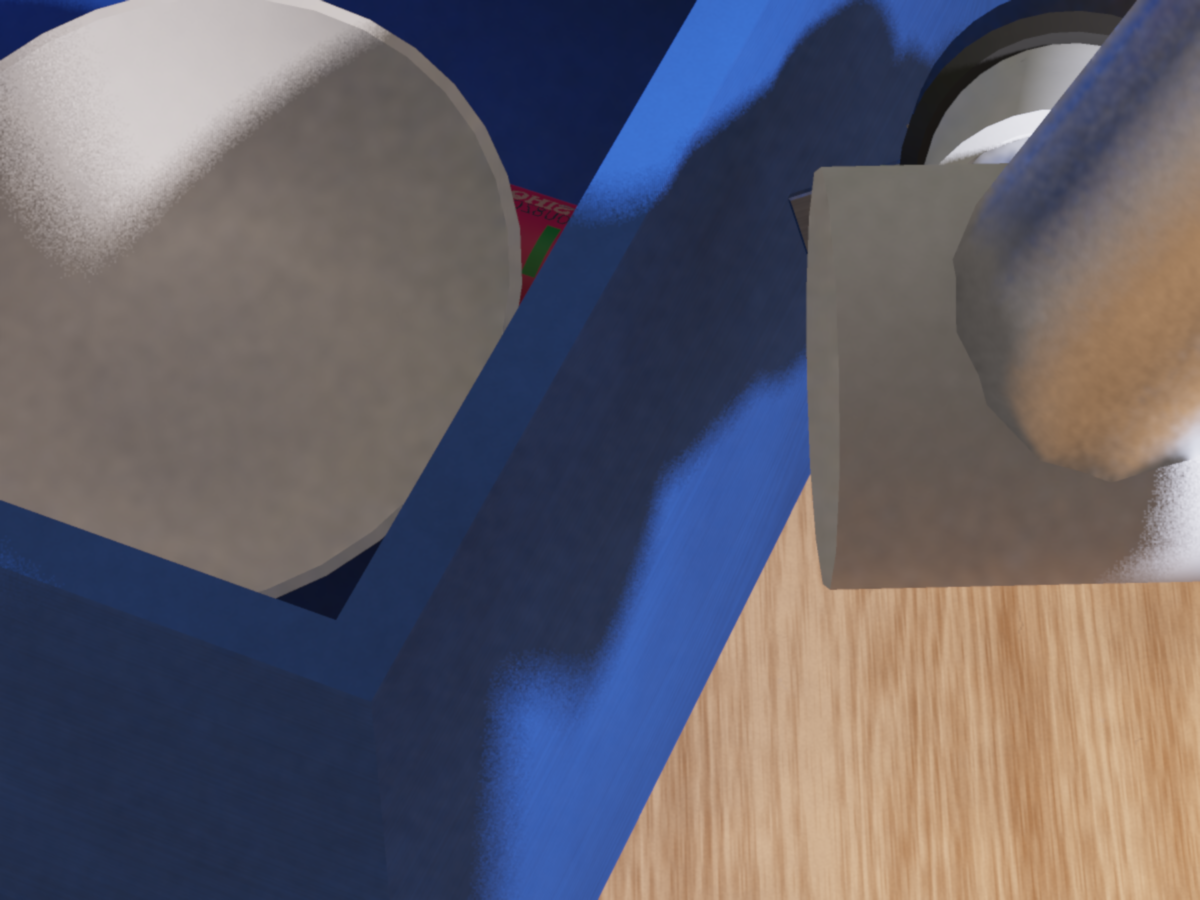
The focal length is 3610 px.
Operator: which one is more distant point 568,538 or the bowl at 240,279
Robot: I think the bowl at 240,279.
Operator: Tell me the distance from the camera to point 744,735. (Unit: cm)
Robot: Somewhere near 89.4 cm.
Operator: depth from camera for point 20,329
(Unit: cm)
Robot: It's 90.9 cm away.
Operator: Which is further off, point 543,879 or point 1186,383?
Robot: That's point 543,879.
